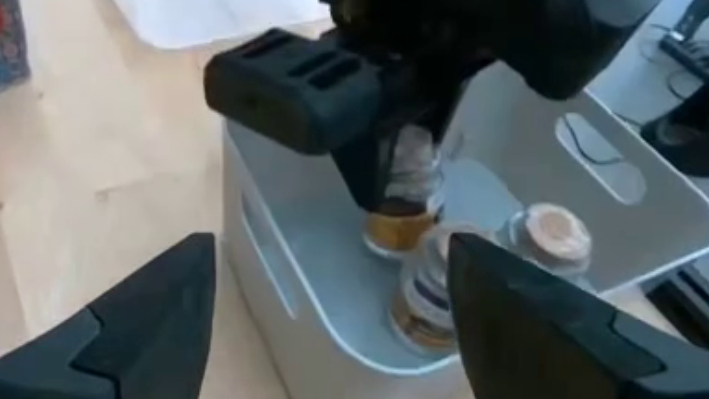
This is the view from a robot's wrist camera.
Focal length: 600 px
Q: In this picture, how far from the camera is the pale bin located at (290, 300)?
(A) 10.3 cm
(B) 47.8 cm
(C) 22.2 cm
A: C
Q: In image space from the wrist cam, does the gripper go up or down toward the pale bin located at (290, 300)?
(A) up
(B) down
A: B
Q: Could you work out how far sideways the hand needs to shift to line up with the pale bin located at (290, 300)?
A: left 0.4 cm
